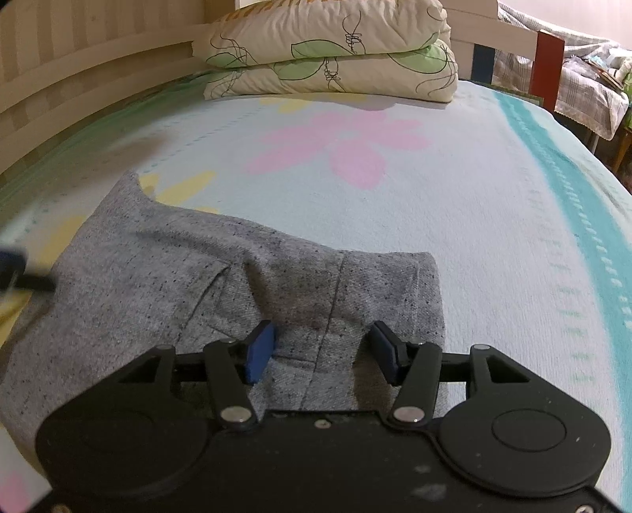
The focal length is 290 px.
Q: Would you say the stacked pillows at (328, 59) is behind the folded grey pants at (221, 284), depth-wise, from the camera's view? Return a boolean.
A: true
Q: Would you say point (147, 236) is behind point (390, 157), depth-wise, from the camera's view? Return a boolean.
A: false
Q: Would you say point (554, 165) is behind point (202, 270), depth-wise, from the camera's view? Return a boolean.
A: true
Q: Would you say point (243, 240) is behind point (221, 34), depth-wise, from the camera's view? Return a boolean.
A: false
